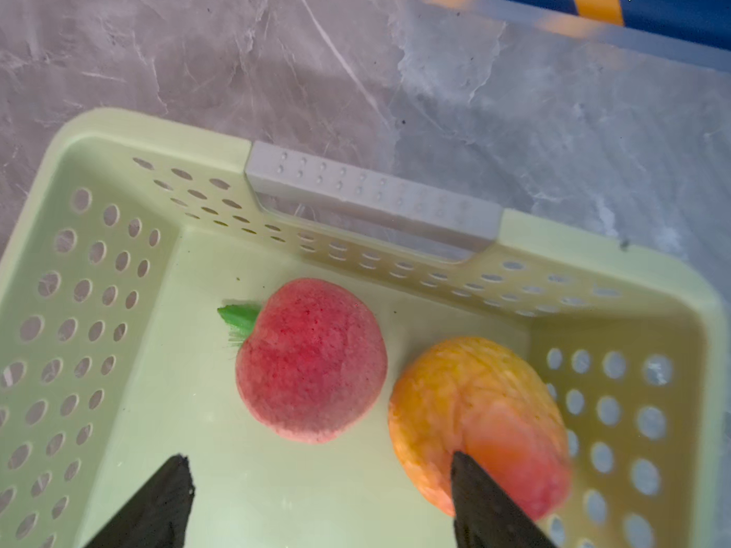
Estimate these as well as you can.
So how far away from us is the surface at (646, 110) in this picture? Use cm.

roughly 21.8 cm

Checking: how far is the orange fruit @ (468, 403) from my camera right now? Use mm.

roughly 123 mm

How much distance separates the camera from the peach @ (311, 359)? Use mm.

roughly 121 mm

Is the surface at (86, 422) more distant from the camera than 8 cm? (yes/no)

yes

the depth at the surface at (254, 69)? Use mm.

roughly 203 mm

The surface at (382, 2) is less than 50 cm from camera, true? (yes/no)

yes

